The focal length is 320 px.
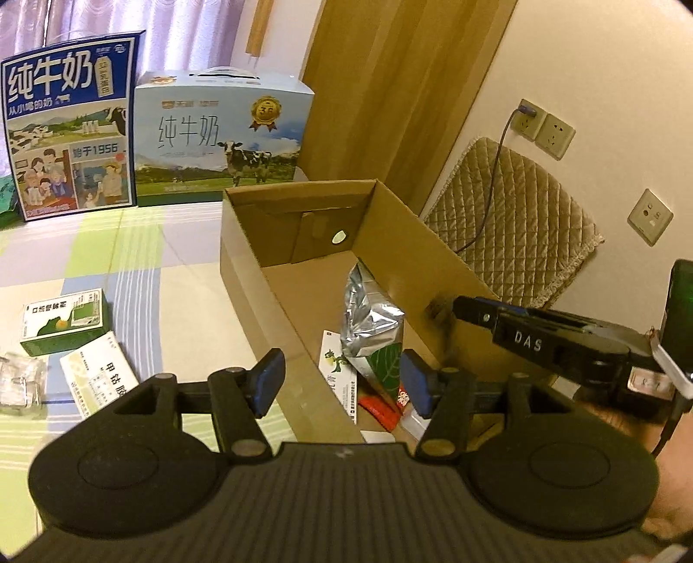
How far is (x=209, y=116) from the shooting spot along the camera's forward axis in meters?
0.395

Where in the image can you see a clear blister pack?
(22, 381)

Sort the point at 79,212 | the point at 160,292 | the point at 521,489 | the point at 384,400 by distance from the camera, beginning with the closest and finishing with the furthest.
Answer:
the point at 521,489, the point at 384,400, the point at 160,292, the point at 79,212

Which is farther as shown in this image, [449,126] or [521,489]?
[449,126]

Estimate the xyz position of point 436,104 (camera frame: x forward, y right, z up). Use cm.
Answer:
(72.2, 23.4, 44.3)

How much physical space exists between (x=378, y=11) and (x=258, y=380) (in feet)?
2.249

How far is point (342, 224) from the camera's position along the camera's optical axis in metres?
0.451

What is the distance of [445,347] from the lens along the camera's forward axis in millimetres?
388

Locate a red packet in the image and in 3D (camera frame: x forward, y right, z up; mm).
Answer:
[379, 412], at (312, 35, -138)

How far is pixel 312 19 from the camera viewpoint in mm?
476

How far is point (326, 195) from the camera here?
1.289 ft

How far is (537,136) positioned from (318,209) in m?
0.604

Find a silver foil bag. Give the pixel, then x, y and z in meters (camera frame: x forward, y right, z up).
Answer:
(368,312), at (0.354, 0.026, -0.038)

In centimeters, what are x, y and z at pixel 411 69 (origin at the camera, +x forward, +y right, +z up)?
(61.6, 15.1, 47.4)

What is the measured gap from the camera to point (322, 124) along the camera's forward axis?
0.638 metres

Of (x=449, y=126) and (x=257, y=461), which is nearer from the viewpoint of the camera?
(x=257, y=461)

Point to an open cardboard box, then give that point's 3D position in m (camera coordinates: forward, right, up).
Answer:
[247, 277], at (0.287, -0.089, 0.000)

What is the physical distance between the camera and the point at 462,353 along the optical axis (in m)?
0.365

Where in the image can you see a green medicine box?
(65,323)

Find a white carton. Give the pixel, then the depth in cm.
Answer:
(336, 373), 29.9 cm

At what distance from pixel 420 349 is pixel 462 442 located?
1.182 feet

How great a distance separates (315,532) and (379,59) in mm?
732

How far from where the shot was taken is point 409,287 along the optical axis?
0.424 m
